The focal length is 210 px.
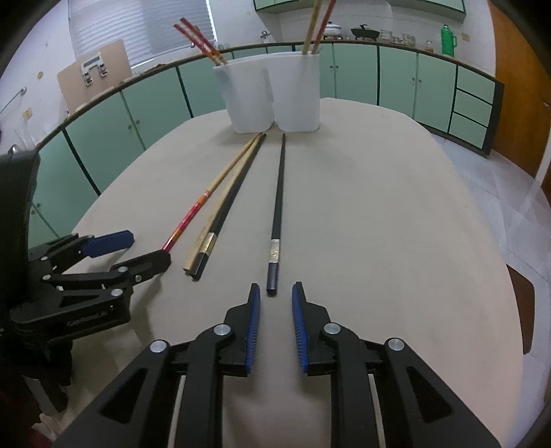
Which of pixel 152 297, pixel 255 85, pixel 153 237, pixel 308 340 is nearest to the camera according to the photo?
pixel 308 340

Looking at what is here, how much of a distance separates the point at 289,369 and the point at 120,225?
0.798 feet

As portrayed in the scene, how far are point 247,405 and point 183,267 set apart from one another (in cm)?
11.2

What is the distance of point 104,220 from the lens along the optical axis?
0.228m

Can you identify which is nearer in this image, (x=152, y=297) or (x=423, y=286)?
(x=423, y=286)

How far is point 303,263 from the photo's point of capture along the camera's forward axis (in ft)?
0.466

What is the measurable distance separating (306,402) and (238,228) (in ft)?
0.449

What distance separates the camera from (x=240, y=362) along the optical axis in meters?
0.063

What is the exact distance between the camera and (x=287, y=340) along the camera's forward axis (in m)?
0.110

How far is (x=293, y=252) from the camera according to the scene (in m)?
0.150

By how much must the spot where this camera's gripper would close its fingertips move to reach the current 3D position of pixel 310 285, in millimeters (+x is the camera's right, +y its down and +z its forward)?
(21, -4, 1)

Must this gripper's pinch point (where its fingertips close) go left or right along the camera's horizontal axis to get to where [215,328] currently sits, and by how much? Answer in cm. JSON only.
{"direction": "left", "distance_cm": 2.5}

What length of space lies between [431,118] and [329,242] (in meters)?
2.041

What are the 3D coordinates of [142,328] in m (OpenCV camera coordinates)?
(-0.098, 0.069, 0.122)

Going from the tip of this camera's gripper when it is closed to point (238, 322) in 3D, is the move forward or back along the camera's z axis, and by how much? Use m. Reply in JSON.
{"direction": "back", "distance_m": 0.044}

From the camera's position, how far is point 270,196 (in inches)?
7.65

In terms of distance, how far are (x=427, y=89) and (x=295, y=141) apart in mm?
1888

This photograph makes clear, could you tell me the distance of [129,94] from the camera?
87.5cm

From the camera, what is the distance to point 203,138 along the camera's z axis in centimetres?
33.5

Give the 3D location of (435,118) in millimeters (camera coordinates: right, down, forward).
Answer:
(1410, -1027, 1249)

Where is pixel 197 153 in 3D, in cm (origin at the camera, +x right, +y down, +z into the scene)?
(-12.0, -12.4, 29.4)

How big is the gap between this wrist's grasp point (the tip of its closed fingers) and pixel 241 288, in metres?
0.025

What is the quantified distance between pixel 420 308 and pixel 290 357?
86 mm

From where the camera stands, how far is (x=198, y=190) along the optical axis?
0.728 ft

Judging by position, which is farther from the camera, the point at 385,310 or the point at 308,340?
the point at 385,310

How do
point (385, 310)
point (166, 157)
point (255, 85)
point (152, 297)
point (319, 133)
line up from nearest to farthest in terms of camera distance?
1. point (385, 310)
2. point (152, 297)
3. point (255, 85)
4. point (319, 133)
5. point (166, 157)

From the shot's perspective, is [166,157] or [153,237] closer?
[153,237]
